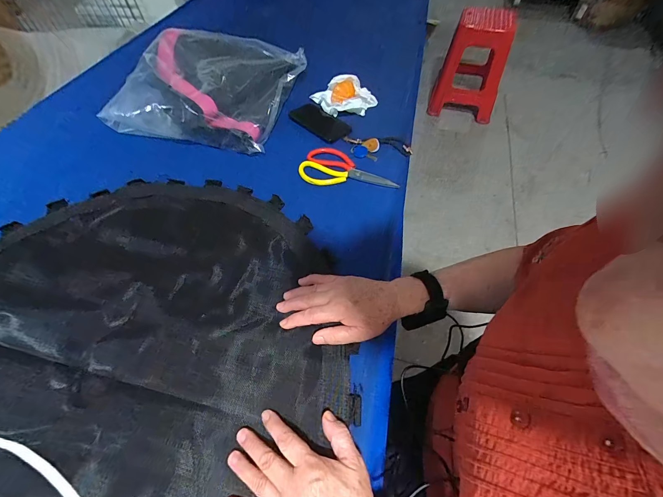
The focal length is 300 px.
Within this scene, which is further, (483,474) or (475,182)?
(475,182)

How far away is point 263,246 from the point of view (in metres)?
0.539

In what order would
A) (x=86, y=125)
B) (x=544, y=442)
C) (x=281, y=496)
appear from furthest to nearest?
(x=86, y=125)
(x=281, y=496)
(x=544, y=442)

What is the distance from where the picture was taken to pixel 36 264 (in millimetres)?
539

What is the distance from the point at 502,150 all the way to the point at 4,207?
81.48 inches

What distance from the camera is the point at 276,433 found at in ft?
1.176

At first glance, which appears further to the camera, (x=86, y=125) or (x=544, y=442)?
(x=86, y=125)

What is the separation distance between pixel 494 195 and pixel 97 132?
65.72 inches

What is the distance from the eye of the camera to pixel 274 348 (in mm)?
436

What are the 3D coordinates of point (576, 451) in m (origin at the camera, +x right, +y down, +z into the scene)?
(0.161, 0.133, 0.197)

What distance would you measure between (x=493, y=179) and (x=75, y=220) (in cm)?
177.7

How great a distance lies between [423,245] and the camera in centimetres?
141.1

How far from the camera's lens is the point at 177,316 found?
1.532ft

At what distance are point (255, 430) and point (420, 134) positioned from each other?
195.4cm

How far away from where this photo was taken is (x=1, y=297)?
0.500 m

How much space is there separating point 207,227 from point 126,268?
14.9 cm

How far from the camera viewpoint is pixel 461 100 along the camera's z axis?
1.906 m

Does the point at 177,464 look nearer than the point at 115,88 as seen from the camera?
Yes

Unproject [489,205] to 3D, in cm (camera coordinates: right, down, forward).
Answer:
(82.4, -22.6, 155.1)

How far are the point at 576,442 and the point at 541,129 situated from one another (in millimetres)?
1946

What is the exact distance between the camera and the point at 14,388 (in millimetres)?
415

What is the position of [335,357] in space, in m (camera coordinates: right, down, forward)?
(0.005, 0.152, 0.420)

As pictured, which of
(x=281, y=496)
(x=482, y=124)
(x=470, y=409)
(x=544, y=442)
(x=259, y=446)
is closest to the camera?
(x=544, y=442)
